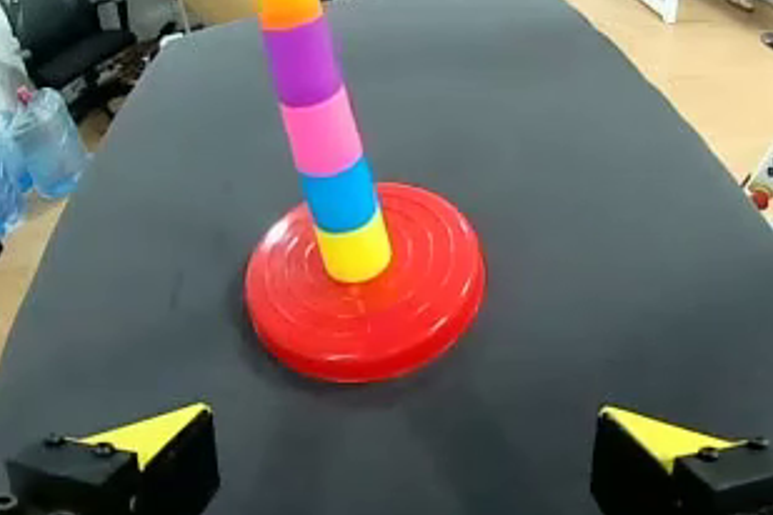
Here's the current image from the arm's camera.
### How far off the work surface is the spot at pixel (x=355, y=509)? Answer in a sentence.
It's 0 millimetres up.

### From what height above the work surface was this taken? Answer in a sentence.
The camera is at 287 millimetres.

